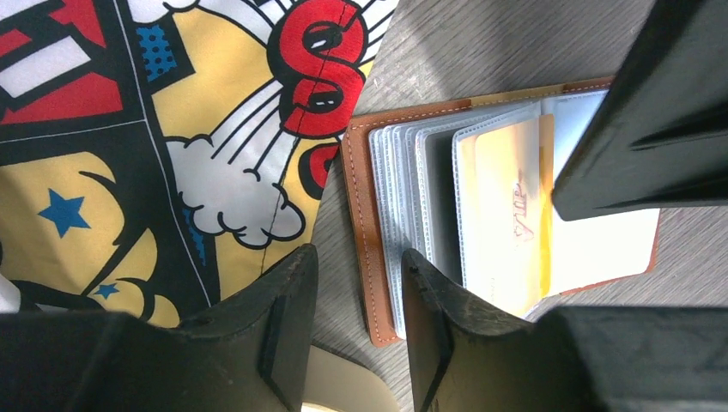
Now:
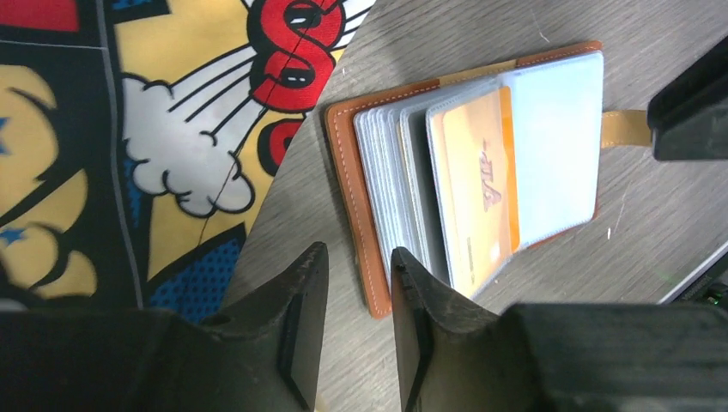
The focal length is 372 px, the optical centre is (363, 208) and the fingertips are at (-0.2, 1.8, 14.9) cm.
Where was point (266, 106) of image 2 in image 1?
[298, 136]
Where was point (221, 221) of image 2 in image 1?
[277, 249]
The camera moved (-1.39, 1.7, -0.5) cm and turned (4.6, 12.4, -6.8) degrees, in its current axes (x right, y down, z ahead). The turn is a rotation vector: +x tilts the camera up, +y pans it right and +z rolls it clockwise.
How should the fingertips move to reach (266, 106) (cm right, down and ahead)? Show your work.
Same point in image 1: (298, 136)
Lens distortion: small
With the camera's turn undone = (298, 136) rotated by (-4.6, -12.4, 6.8) degrees = (220, 151)
Shift in x = 220 - 266 = -46 px
Pixels from centre = 220 - 363 = -143 px
Depth = (focal length * move right - pixels from centre * move ahead) / shift = (372 * (-1.39) - (-143) * (-0.5)) / (-46) = (-517.08 - 71.5) / (-46) = -588.58 / (-46) = 12.8 cm
Right of the camera = (x - centre x) * depth / focal length = (266 - 363) * 12.8 / 372 = -3.3 cm
Down from the camera = (y - centre y) * depth / focal length = (106 - 208) * 12.8 / 372 = -3.5 cm
From the fingertips = (right, down, depth) - fingertips = (-3.3, -3.5, 12.8) - (-0.2, 1.8, 14.9) = (-3.1, -5.3, -2.1) cm
Between the fingers? no
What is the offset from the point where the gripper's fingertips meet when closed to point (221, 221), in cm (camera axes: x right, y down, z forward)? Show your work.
Same point in image 1: (277, 249)
Lens distortion: small
With the camera's turn undone = (277, 249) rotated by (-4.6, -12.4, 6.8) degrees = (178, 268)
Shift in y = 268 - 221 = 47 px
Pixels from centre = 268 - 208 = 60 px
Depth = (focal length * move down - pixels from centre * move ahead) / shift = (372 * 1.7 - 60 * (-0.5)) / 47 = (632.4 - (-30)) / 47 = 662.4 / 47 = 14.1 cm
Right of the camera = (x - centre x) * depth / focal length = (221 - 363) * 14.1 / 372 = -5.4 cm
Down from the camera = (y - centre y) * depth / focal length = (221 - 208) * 14.1 / 372 = 0.5 cm
From the fingertips = (right, down, depth) - fingertips = (-5.4, 0.5, 14.1) - (-0.2, 1.8, 14.9) = (-5.2, -1.3, -0.8) cm
Between the fingers? no
